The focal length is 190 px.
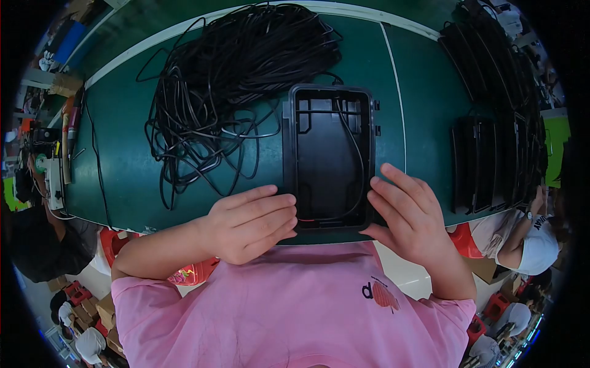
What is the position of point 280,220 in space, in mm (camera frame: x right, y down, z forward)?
(-8, 37, 190)

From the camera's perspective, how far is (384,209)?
0.619ft

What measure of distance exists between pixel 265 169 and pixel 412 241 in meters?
0.21

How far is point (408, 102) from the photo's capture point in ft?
0.81

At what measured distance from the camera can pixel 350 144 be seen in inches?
9.30

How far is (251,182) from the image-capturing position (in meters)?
0.27

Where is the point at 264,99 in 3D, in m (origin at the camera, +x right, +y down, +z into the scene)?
(-0.035, -0.124, 0.253)

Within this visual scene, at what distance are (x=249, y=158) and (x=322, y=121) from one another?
0.371 ft

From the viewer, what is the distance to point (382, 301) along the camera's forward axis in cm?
16.7

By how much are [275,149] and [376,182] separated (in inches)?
5.59

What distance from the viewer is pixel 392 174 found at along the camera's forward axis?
0.608 feet

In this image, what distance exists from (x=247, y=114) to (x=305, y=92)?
0.09 meters

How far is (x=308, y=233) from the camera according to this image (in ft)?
0.75

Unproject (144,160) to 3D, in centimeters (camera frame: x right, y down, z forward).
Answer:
(-26.2, -4.3, 26.7)

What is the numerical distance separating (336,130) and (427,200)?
0.14 metres

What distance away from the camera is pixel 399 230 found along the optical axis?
0.18m

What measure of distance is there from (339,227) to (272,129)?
16.1 centimetres

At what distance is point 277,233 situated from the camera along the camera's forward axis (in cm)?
19.6
